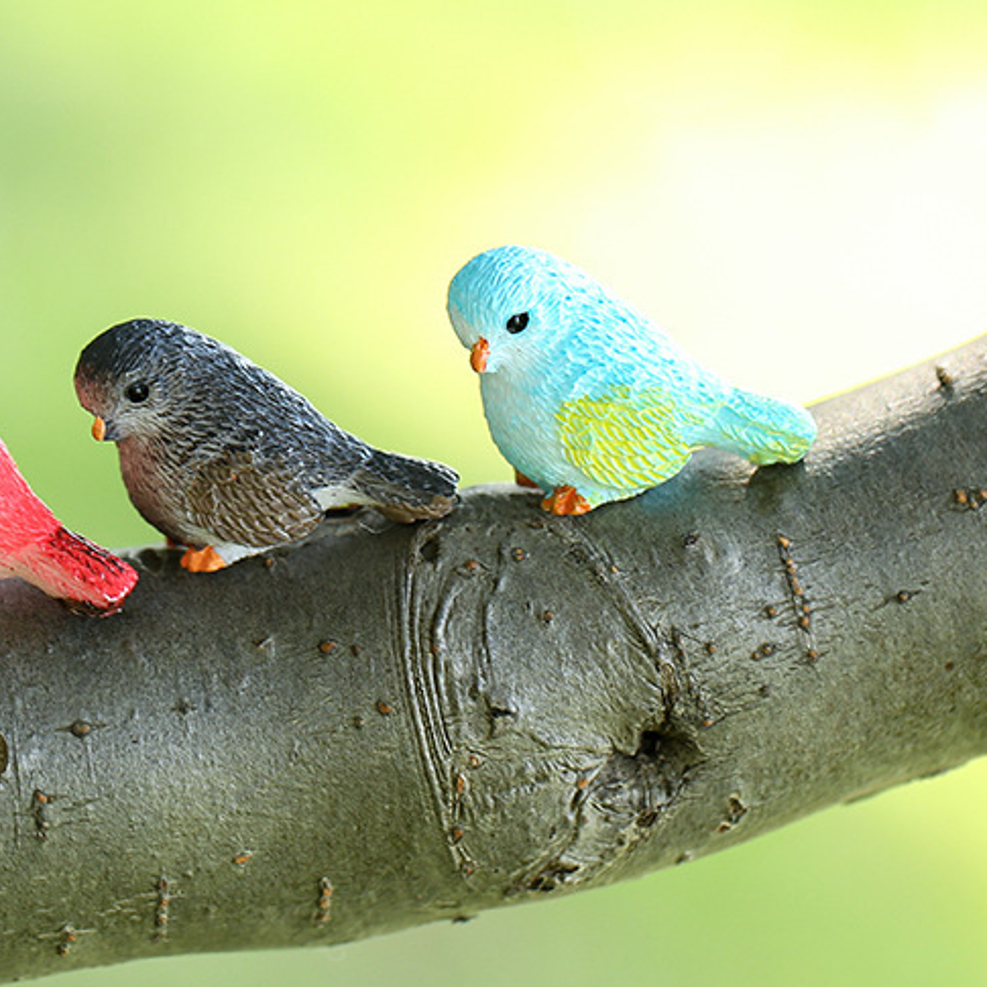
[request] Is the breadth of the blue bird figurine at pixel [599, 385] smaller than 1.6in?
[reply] Yes.
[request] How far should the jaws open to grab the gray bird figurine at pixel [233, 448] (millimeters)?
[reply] 16mm.
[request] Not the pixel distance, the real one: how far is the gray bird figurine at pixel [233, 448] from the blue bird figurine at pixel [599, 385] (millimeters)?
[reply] 30mm.
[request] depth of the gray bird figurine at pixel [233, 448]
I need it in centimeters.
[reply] 22.7cm.
